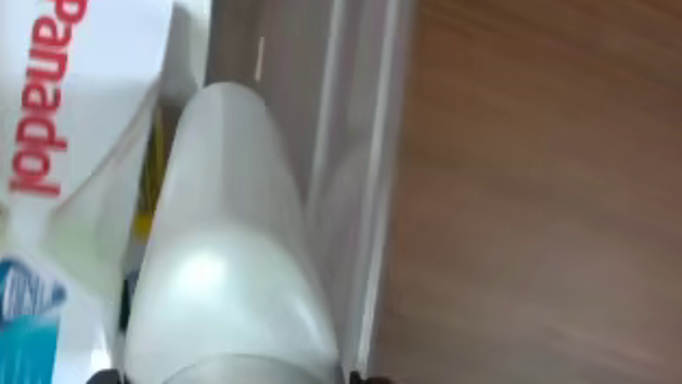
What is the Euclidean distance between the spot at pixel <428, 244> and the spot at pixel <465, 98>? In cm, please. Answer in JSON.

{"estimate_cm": 5.6}

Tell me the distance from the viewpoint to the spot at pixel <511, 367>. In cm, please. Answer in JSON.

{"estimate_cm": 27.9}

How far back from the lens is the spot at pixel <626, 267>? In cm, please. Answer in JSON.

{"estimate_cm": 29.4}

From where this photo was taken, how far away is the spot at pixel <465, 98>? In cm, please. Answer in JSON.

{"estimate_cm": 26.8}

